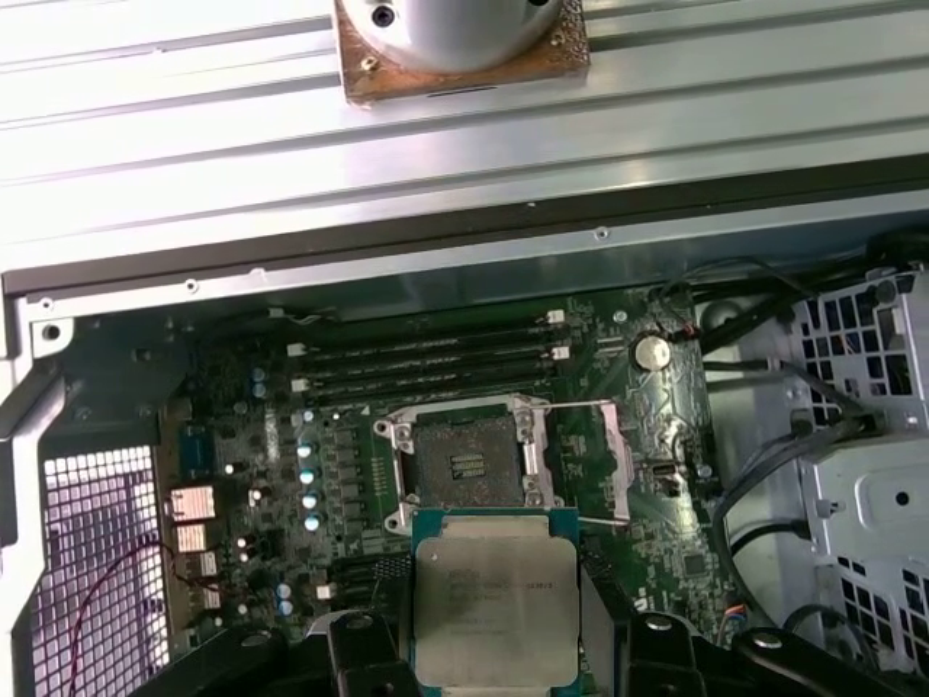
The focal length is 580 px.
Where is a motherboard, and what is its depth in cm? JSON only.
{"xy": [330, 427], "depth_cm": 33.5}
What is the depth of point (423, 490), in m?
0.330
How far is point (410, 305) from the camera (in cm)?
32.7
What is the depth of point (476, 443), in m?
0.331
